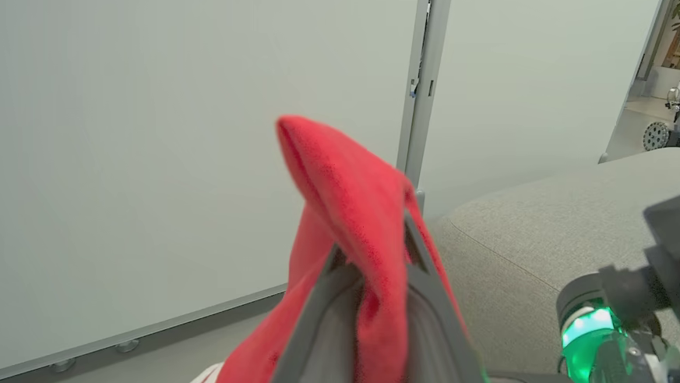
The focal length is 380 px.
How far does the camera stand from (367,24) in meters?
0.668

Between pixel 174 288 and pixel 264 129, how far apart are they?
317 millimetres

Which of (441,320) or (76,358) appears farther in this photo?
(76,358)

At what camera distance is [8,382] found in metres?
0.642

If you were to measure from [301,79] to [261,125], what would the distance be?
0.341 ft

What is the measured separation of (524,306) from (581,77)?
90.6cm

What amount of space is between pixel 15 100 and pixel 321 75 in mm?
416

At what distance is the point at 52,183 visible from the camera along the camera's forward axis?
520 millimetres

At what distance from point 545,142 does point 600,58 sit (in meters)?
0.296

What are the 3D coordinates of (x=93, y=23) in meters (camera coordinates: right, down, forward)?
(-0.297, -0.204, 0.472)

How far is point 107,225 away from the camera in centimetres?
57.8

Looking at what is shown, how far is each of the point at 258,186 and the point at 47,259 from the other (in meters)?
0.319

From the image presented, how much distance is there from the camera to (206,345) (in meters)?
0.745

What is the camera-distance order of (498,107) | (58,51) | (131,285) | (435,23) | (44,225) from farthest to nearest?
(498,107), (435,23), (131,285), (44,225), (58,51)

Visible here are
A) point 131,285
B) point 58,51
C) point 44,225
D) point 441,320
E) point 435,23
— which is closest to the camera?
point 441,320

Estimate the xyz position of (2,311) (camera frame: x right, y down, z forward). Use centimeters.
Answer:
(-47.6, 17.0, 54.9)

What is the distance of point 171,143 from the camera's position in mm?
578

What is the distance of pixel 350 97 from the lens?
28.01 inches

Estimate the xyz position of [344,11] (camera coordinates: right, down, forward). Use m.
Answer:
(0.009, -0.301, 0.636)

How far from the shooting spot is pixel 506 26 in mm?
839

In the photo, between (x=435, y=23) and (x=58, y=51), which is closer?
(x=58, y=51)

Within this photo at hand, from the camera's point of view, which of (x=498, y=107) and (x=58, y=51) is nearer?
(x=58, y=51)

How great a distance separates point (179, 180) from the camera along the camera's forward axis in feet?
1.989
